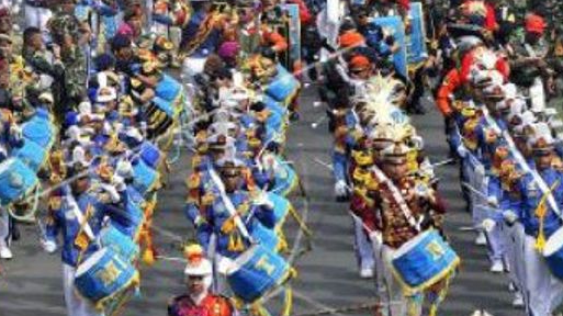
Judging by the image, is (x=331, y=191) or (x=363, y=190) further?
(x=331, y=191)

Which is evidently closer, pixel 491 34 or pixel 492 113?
pixel 492 113

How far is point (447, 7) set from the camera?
36.2m

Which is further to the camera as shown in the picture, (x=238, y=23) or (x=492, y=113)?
(x=238, y=23)

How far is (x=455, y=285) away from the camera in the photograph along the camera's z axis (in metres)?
27.8

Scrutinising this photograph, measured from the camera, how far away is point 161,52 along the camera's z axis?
35191 mm

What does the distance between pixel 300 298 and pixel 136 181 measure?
70.5 inches

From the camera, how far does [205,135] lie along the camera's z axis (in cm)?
2618

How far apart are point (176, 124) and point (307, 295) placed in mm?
3908

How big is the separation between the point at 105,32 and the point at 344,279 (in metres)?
8.78

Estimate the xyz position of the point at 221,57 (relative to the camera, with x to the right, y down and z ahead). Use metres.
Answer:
(-0.61, -1.02, 32.93)

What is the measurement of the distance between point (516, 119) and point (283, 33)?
944 cm

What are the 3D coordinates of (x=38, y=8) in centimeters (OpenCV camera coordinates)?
(-296, -183, 3955)

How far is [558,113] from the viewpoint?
35876 millimetres

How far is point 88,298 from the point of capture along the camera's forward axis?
24.9 meters

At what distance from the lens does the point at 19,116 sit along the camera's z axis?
29803 millimetres

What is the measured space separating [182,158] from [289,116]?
1417 millimetres

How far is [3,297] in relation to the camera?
91.2 feet

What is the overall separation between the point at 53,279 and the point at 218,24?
20.9ft

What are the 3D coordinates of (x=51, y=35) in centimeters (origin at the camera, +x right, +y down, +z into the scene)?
(-239, -127, 3363)

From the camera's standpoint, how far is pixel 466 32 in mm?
32306
